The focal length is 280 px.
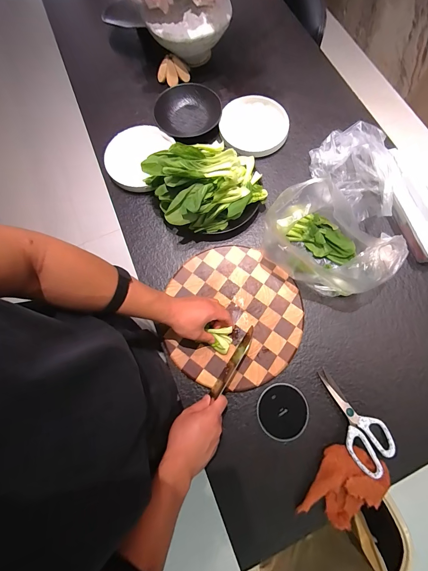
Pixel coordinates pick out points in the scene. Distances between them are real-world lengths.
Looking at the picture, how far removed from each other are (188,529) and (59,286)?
150.5 cm

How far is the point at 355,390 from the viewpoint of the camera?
60.1cm

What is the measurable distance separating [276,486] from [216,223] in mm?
561

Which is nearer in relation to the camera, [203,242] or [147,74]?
[203,242]

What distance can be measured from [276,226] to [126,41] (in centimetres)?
87.3

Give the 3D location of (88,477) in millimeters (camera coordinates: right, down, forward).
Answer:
(-117, 179, 300)

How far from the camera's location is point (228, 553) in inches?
60.06

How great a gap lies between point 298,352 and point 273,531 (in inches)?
12.80

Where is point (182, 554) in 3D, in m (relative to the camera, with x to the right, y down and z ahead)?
(-0.128, 1.198, 1.416)

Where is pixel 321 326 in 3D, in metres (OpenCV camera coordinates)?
(0.253, 0.090, 0.633)

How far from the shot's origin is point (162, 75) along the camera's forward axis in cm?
80.6

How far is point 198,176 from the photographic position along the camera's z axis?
0.571 meters

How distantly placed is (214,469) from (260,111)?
914mm

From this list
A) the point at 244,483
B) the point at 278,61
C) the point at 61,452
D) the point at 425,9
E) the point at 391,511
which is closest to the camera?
the point at 61,452

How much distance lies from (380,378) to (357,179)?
48.3 centimetres

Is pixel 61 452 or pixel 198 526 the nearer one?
pixel 61 452

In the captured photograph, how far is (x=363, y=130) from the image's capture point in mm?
631

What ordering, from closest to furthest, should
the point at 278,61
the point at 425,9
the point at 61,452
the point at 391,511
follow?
the point at 61,452
the point at 391,511
the point at 278,61
the point at 425,9

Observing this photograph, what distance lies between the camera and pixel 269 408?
608mm

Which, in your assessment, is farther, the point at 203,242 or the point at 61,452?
the point at 203,242

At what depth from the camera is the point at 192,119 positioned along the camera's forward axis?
2.582ft

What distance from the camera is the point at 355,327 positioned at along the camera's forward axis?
624mm

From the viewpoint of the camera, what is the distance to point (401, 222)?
650 mm
